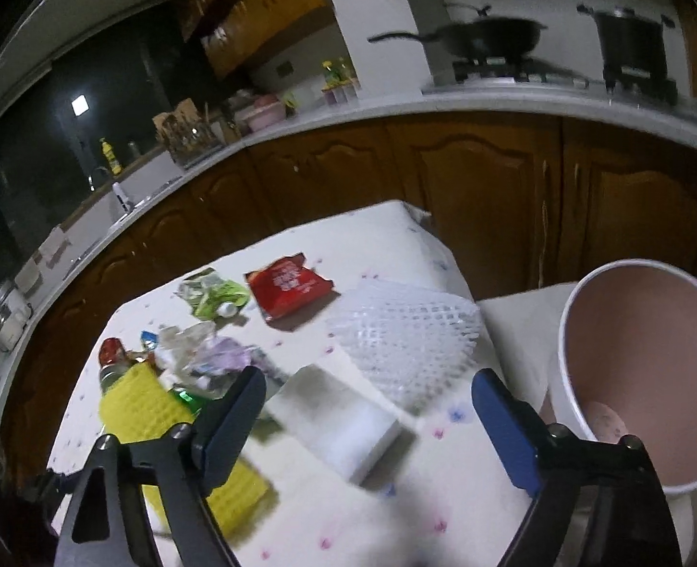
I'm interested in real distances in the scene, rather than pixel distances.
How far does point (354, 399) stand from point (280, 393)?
0.177 feet

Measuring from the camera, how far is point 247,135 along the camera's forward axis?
1.598 metres

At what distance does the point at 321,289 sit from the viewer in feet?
0.978

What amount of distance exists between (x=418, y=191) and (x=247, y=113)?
145.9 centimetres

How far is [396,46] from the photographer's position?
77.6cm

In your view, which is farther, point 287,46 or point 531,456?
point 287,46

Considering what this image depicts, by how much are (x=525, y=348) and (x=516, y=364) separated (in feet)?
0.110

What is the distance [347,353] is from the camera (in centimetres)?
24.5

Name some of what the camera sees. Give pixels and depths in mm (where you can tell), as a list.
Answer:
- white foam net [409,340]
- white foam block [337,417]: 169 mm
- red wrapper [289,292]: 295 mm
- yellow net [135,402]

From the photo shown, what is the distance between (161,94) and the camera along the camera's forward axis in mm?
1388

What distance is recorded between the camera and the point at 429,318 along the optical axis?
0.241 meters

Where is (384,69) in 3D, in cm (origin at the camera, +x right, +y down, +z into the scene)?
(11.9, -78.9, 88.0)

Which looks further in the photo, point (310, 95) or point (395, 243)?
point (310, 95)

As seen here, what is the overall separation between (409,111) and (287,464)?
732 millimetres

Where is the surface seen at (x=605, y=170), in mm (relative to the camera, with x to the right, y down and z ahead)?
(493, -225, 379)

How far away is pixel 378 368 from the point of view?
0.224 meters

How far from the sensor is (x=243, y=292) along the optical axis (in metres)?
0.374

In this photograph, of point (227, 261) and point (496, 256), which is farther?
point (496, 256)
